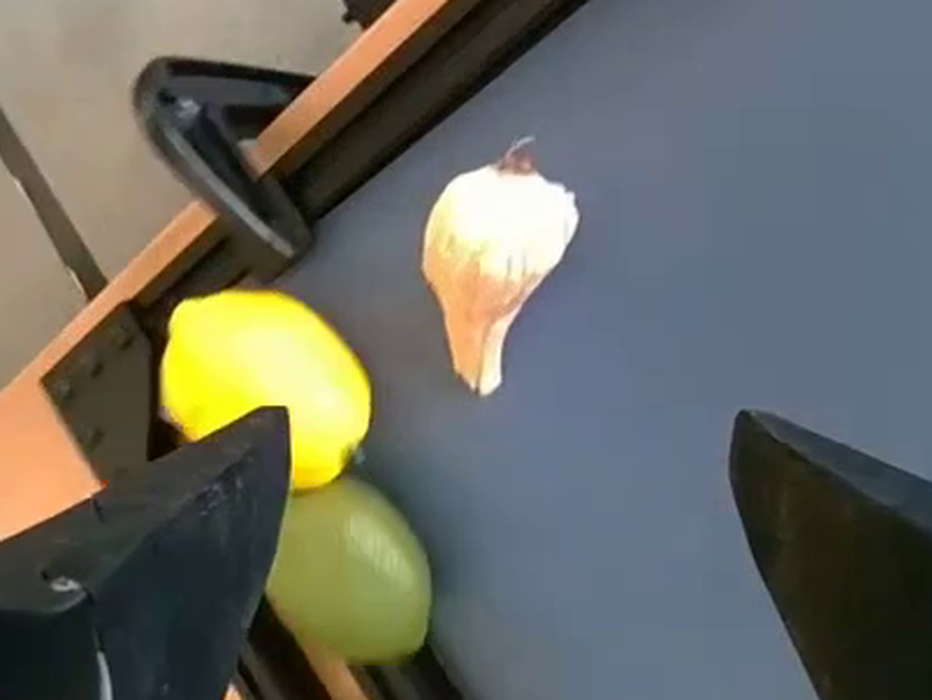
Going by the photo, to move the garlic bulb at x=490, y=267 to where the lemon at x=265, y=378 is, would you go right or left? left
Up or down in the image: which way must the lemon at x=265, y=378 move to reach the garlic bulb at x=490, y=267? up
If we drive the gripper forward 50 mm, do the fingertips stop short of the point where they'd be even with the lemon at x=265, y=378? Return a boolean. true
